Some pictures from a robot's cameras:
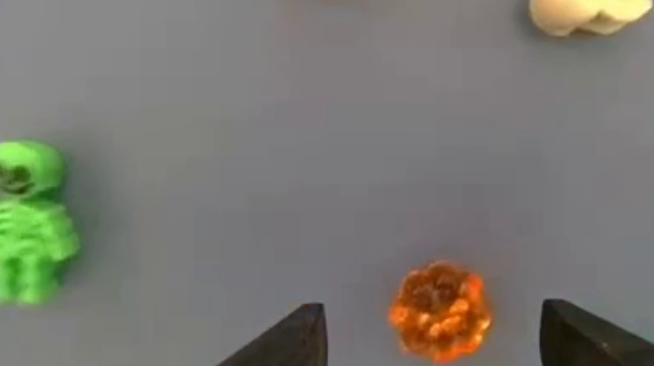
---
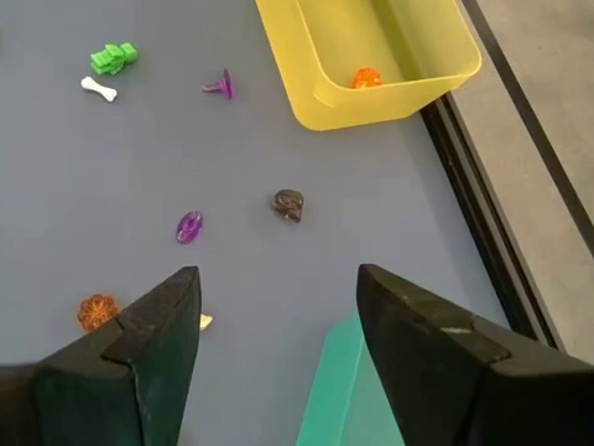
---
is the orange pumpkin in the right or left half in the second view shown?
left
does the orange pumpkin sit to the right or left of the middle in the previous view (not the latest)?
right
